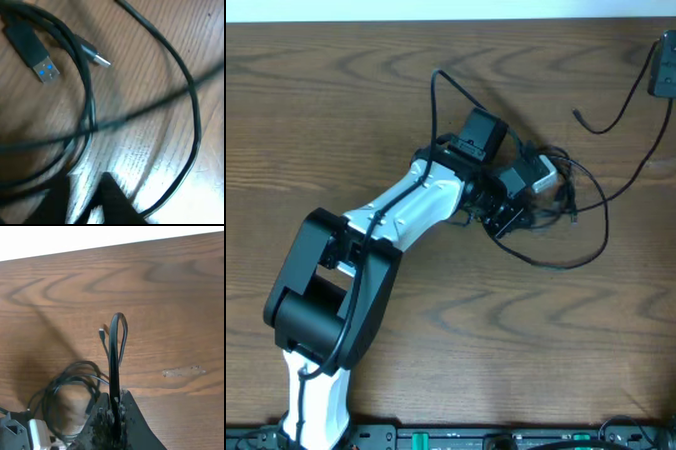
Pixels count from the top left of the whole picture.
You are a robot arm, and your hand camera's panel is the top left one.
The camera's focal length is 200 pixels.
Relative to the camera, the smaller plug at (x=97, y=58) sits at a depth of 5.8 inches.
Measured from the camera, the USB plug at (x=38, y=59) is 4.9 inches away.
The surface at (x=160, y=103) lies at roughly 6.7 inches from the camera.
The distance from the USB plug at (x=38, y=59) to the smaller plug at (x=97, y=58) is 1.7 inches.
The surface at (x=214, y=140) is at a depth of 7.6 inches.
